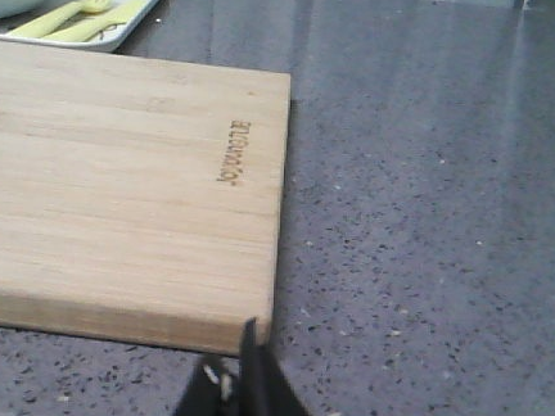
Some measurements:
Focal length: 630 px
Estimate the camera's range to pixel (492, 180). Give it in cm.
34.7cm.

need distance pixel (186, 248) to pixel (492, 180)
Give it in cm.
I'd say 19.1cm.

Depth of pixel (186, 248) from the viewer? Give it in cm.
Its depth is about 22.6cm.

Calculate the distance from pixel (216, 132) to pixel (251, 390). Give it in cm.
Roughly 23.2cm.

